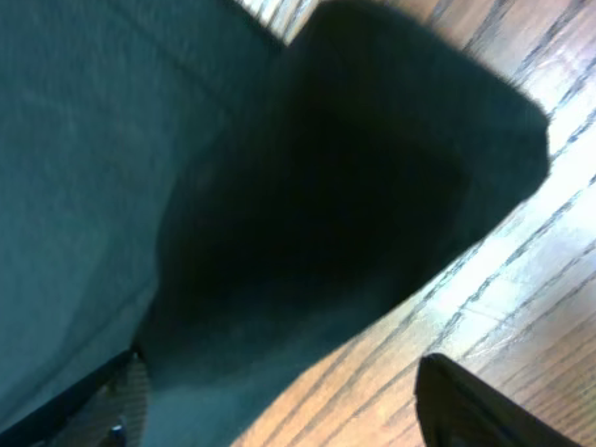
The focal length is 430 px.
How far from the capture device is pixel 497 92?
0.095 m

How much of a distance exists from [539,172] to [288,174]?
60 mm

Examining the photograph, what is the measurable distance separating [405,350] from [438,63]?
86mm

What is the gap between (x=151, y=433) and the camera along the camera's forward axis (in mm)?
172

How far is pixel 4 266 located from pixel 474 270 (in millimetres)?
148

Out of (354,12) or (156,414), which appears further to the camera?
(156,414)

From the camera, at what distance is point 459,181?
4.15 inches

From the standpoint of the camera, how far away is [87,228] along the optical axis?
12.6 cm

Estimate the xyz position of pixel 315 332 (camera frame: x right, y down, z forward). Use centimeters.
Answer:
(0.5, 3.4, 13.4)

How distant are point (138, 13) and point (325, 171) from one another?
57 mm

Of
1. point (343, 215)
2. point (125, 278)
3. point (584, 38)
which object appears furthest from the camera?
point (125, 278)

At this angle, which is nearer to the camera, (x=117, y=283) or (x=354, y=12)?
(x=354, y=12)

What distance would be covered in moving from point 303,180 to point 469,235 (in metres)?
0.046

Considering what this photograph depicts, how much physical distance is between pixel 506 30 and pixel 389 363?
0.099 m

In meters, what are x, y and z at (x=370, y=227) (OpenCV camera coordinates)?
(0.019, 0.001, 0.114)

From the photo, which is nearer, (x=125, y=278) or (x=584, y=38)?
(x=584, y=38)

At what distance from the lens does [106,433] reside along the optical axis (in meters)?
0.076

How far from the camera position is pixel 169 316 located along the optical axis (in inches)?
5.46

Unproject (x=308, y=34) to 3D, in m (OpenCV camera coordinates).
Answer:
(0.002, -0.042, 0.093)

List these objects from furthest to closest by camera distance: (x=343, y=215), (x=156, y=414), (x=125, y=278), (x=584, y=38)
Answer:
(x=156, y=414), (x=125, y=278), (x=343, y=215), (x=584, y=38)

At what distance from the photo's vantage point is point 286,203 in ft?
0.372

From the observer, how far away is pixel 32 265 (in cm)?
13.6

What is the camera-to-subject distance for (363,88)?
0.318 feet
